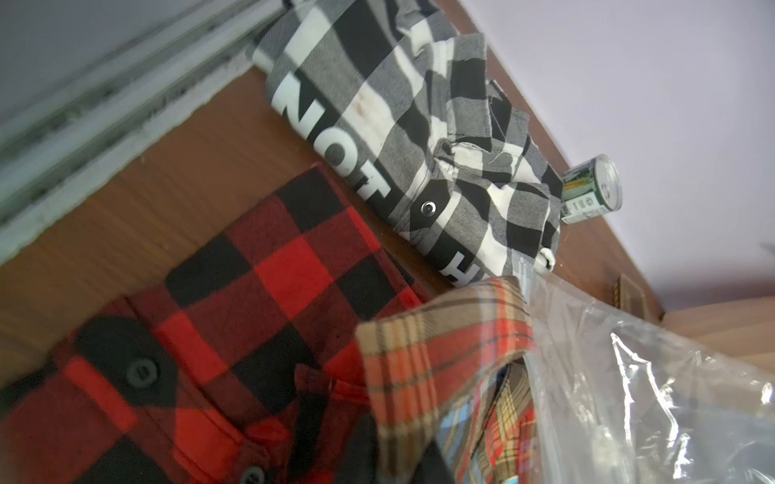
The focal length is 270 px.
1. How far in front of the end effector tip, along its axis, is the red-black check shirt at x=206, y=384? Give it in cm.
3 centimetres
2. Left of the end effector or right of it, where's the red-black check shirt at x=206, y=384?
left
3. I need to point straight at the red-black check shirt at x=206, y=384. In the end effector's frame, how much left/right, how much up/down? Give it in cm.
9 centimetres to the left, 3 centimetres down
